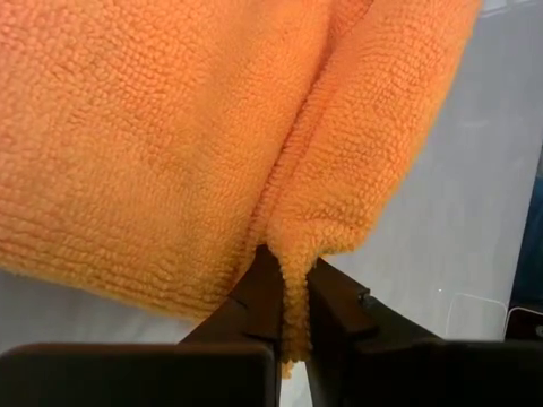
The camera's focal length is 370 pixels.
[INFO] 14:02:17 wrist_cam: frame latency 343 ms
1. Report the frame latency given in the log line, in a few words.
343 ms
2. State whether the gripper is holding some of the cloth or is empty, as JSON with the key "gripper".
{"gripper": "holding cloth"}
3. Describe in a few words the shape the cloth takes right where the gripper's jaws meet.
pinched into a narrow strip
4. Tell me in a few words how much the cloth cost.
Can't tell from the photo
5. The point at (448, 187) and the towel at (283, 266): which of them is farther from the lens?
It's the point at (448, 187).
